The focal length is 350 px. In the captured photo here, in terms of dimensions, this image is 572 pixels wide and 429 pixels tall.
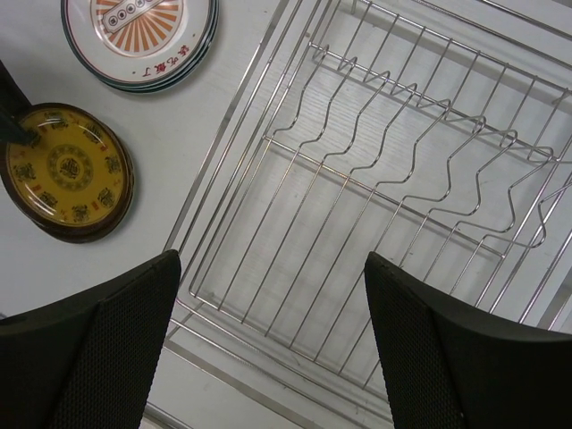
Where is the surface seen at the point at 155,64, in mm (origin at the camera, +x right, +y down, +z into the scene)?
(-148, -175, 392)

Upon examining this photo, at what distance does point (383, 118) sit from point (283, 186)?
132 mm

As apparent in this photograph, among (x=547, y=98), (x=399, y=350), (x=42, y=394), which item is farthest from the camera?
(x=547, y=98)

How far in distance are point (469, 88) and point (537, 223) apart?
0.159 meters

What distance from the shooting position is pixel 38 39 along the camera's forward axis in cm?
42.9

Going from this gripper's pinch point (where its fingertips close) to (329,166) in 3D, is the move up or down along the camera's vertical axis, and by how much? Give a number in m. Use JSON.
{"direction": "up", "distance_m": 0.076}

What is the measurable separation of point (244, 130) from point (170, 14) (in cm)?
15.3

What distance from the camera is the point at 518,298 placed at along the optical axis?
1.218 ft

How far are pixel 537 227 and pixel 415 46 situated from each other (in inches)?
9.11

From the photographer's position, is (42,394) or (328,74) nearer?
(42,394)

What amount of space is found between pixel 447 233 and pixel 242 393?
0.993ft

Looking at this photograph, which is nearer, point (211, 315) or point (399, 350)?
point (399, 350)

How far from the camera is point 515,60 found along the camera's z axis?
359mm

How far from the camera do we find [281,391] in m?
0.413

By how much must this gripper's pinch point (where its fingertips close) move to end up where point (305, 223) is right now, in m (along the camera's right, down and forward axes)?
(0.028, -0.012, 0.248)

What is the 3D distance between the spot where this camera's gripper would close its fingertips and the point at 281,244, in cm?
25.2

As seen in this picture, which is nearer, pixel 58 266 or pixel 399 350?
pixel 399 350

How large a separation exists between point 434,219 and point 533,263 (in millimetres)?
112

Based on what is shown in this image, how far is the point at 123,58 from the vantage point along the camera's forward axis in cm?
39.7

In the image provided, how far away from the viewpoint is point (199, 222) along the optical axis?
1.363ft

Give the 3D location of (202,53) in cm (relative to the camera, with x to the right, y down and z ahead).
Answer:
(-9.3, -18.4, 38.4)

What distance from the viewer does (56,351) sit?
6.9cm

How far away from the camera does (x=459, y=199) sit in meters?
0.374

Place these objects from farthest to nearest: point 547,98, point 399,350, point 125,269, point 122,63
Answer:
point 125,269
point 122,63
point 547,98
point 399,350

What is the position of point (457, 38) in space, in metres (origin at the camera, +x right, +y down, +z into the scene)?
(0.181, -0.191, 0.366)

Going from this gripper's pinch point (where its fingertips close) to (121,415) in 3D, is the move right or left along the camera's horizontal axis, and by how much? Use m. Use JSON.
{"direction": "left", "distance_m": 0.040}

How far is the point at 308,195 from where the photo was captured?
1.299ft
